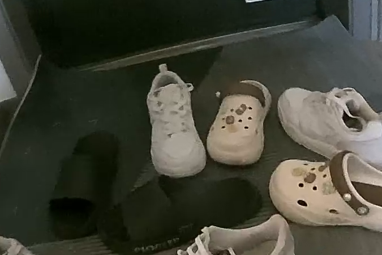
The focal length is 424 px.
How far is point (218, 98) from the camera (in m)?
0.994
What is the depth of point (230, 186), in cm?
75.7
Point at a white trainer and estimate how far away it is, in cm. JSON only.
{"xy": [175, 131], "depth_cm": 81.7}
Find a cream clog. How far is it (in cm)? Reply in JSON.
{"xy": [238, 131], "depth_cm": 79.2}
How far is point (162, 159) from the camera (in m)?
0.809
